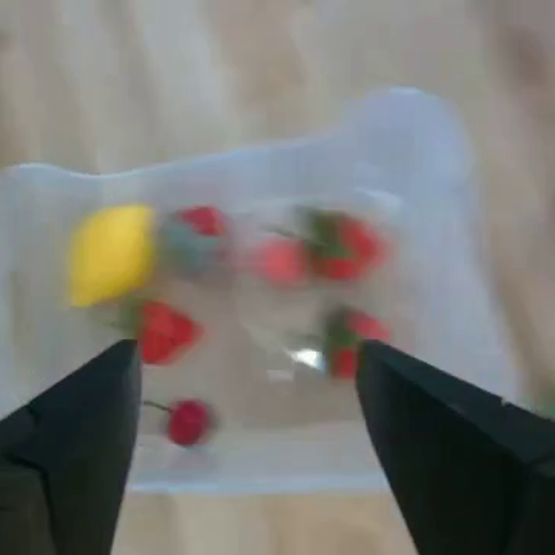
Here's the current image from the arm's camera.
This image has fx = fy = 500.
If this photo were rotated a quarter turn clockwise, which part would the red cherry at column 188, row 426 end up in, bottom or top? Top.
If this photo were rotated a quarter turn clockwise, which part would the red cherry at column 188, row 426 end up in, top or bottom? Top.
